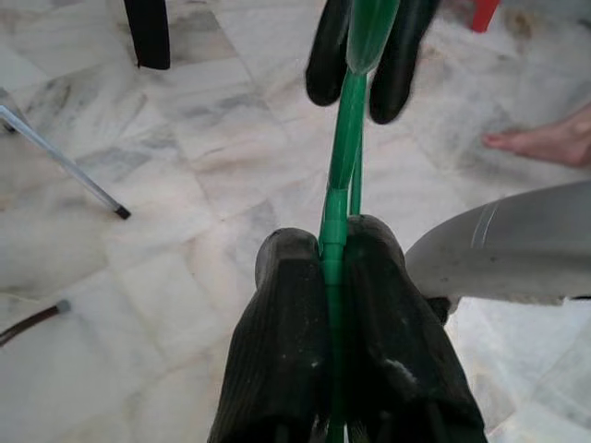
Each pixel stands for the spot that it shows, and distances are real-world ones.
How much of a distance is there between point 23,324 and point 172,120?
0.601m

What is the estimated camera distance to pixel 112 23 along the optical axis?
1.194 meters

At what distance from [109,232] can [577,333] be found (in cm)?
110.2

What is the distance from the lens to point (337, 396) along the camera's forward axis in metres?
0.067

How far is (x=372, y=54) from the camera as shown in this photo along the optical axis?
0.247 ft

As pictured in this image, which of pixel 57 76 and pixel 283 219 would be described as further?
pixel 57 76

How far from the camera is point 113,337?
0.812m

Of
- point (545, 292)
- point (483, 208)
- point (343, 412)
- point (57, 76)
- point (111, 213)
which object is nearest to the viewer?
point (343, 412)

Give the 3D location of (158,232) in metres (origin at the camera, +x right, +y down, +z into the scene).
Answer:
(-0.341, 0.027, 0.904)

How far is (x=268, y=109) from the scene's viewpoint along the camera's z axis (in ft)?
3.492

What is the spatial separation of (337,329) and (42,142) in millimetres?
886

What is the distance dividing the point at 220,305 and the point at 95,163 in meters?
0.507

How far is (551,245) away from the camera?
0.287m

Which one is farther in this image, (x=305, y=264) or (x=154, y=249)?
(x=154, y=249)

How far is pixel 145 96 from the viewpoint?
1.071m

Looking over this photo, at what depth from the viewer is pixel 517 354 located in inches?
31.88

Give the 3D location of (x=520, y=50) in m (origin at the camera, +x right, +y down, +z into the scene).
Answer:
(0.714, -0.554, 1.210)

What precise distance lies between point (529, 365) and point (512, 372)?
44 millimetres

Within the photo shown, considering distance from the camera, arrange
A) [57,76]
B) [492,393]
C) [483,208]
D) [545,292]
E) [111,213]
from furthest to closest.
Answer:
[57,76]
[111,213]
[492,393]
[483,208]
[545,292]

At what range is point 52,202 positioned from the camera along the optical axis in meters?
0.927

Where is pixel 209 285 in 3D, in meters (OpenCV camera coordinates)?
(-0.207, 0.147, 0.857)

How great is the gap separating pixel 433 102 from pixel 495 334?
66.1 centimetres
